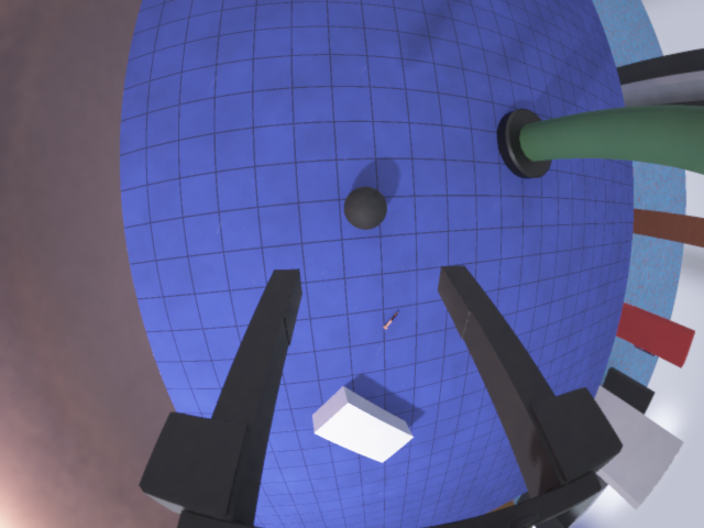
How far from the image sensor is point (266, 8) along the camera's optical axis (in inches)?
8.11

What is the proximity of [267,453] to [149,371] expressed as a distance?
1.580ft

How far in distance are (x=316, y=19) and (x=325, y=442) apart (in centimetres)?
51.3

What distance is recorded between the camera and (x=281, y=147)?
0.246m

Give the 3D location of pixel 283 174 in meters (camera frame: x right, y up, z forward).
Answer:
(-0.065, 0.085, 0.251)

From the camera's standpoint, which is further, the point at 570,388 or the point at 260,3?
the point at 570,388

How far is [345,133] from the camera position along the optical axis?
0.254 metres

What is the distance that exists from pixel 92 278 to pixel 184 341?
371mm

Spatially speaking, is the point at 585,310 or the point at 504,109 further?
the point at 585,310

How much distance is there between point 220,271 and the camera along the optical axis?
0.846 ft

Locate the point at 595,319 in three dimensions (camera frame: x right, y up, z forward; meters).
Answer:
(0.477, -0.109, 0.398)

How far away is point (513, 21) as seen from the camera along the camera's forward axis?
0.254 metres

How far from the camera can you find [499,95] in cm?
27.4

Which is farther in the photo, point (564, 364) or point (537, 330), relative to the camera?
point (564, 364)

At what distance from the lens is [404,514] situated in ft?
1.343

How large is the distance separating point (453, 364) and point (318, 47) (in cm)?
40.5

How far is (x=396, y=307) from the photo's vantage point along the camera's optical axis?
0.988ft
